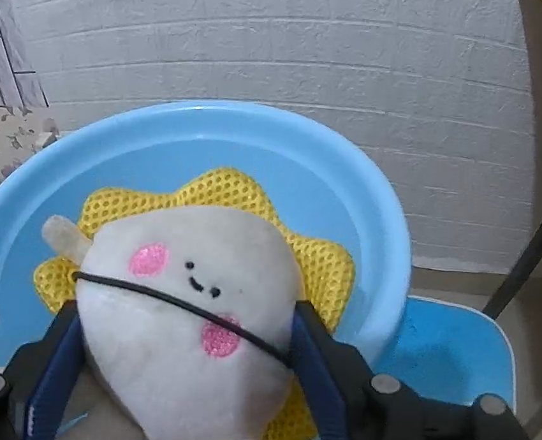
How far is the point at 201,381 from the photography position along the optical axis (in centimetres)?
9.5

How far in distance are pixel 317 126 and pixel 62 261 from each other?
0.192m

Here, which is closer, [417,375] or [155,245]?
[155,245]

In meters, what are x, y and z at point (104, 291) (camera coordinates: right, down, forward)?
(-0.045, 0.020, 0.099)

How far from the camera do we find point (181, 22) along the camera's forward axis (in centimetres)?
57.6

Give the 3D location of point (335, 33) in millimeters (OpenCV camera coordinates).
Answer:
(111, -285, 557)

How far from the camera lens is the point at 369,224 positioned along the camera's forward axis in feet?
0.707

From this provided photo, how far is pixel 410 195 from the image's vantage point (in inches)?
29.76

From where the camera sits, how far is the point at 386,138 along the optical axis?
0.676 metres

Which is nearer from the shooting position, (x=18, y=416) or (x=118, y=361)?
(x=18, y=416)

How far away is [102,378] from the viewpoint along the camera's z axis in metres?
0.094

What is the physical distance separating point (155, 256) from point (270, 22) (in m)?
0.558

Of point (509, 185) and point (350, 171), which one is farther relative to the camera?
point (509, 185)

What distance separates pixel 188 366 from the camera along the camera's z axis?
0.309 feet

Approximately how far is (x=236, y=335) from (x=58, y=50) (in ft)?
2.485

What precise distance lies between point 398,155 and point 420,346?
50.7cm

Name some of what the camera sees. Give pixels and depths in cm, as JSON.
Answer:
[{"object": "white plush toy", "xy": [187, 322], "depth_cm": 9.6}, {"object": "light blue plastic basin", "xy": [359, 182], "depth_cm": 23.1}]

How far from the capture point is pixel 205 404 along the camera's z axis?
0.312 ft
